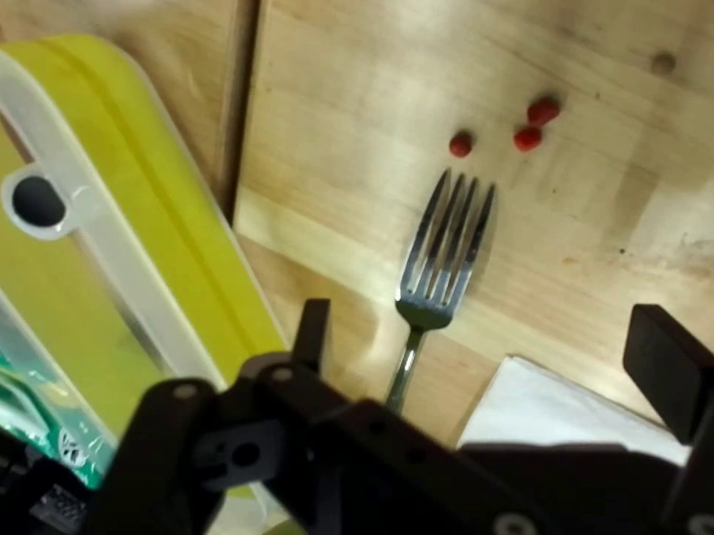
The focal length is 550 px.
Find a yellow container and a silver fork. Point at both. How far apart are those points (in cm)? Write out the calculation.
Yellow container: at (179, 245), depth ≈ 21.4 cm
Silver fork: at (428, 308), depth ≈ 23.0 cm
Gap across the image ≈ 10.2 cm
Depth gap = 23.0 − 21.4 = 1.6 cm
Distance = √(gap across the image² + depth gap²) = √(10.2² + 1.6²) = 10.3 cm
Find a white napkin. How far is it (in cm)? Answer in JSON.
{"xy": [558, 405], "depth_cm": 24.3}
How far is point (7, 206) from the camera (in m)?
0.23
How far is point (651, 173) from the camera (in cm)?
17.5
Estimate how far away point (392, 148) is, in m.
0.20
